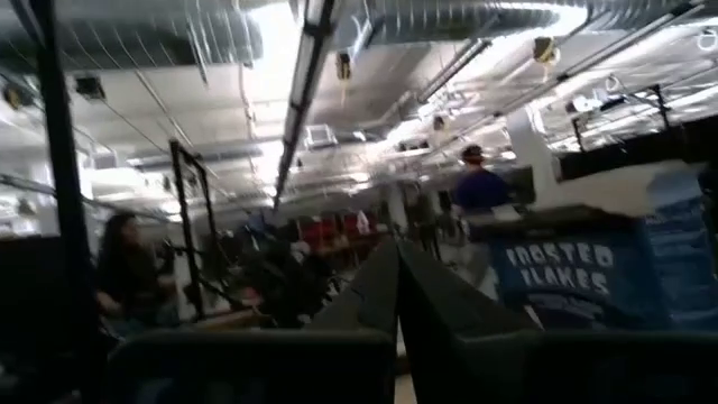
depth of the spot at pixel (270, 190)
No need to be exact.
Roughly 578 centimeters.
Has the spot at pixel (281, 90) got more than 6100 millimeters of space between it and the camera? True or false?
false
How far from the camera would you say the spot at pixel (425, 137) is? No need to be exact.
Roughly 609 centimeters from the viewpoint.
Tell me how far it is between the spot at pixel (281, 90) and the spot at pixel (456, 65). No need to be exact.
roughly 206 centimeters
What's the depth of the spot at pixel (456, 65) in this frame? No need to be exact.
Looks like 423 centimeters.
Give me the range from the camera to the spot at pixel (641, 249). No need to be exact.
The spot at pixel (641, 249) sits about 29 centimeters away.
